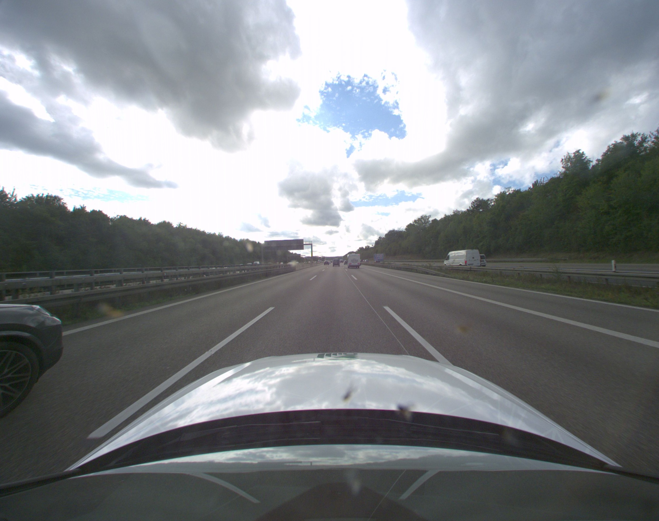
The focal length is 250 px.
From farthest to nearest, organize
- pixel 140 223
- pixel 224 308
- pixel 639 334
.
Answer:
1. pixel 140 223
2. pixel 224 308
3. pixel 639 334

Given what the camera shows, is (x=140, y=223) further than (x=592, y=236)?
Yes

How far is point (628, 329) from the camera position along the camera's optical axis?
16.7 ft

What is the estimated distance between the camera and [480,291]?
11.2m

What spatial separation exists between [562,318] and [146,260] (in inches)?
3151

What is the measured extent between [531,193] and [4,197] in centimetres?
10793

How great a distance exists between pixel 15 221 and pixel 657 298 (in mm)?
78538

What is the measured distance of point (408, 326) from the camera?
5.60 metres

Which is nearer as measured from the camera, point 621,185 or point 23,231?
point 621,185

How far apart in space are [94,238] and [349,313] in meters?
73.8

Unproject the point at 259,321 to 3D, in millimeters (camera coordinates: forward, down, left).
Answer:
(6292, 1578, 1898)

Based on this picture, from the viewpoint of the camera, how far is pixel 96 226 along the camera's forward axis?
2166 inches

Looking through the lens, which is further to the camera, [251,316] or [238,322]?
[251,316]

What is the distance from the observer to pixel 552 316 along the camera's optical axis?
20.8 feet

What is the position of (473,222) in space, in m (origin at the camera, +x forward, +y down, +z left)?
(62.57, -9.03, -35.23)

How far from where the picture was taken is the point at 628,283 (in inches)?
446

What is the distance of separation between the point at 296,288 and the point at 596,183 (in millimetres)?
54289

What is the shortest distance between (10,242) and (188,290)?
54.8 m

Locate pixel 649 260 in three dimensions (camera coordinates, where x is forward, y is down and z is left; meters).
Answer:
(26.67, 0.14, -34.07)

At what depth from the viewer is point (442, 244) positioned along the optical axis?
71.3 m

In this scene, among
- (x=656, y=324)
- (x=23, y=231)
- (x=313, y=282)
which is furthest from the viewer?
(x=23, y=231)

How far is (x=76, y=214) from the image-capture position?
55.5 m

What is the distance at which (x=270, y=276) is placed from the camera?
85.1 ft
